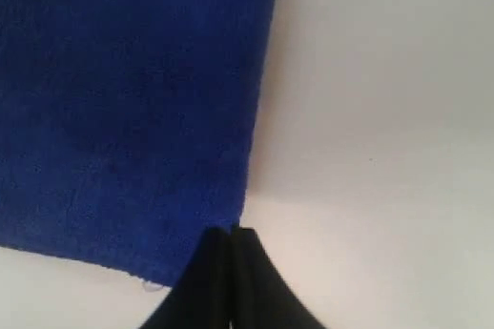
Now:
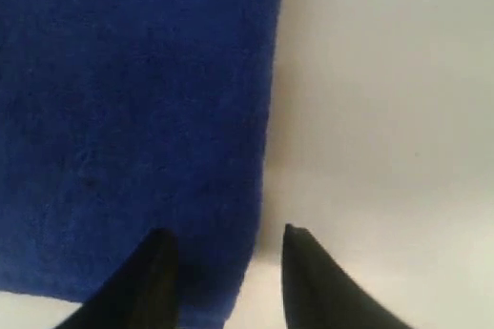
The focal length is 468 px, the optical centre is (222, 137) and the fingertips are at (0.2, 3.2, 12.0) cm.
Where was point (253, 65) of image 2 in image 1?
[243, 85]
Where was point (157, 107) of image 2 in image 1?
[170, 111]
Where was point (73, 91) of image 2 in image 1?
[104, 94]
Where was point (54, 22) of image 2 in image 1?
[93, 40]
